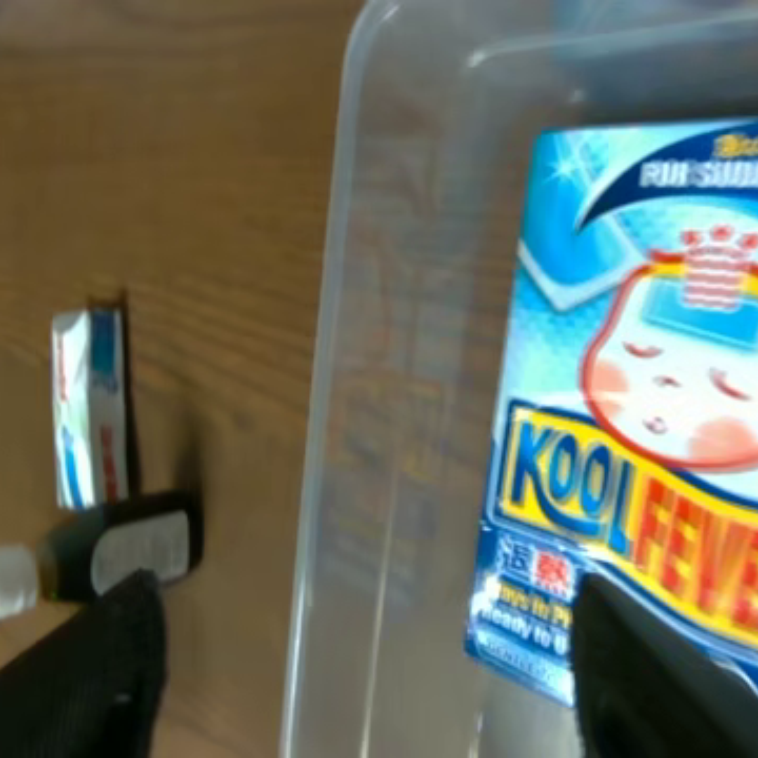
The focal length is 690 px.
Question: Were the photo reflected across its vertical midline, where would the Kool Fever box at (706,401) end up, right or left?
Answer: left

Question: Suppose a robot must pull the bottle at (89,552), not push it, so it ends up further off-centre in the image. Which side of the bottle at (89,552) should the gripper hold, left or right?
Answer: left

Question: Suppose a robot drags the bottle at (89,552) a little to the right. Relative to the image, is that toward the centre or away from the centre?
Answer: toward the centre

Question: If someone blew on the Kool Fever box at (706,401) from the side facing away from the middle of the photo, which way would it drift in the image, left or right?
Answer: left

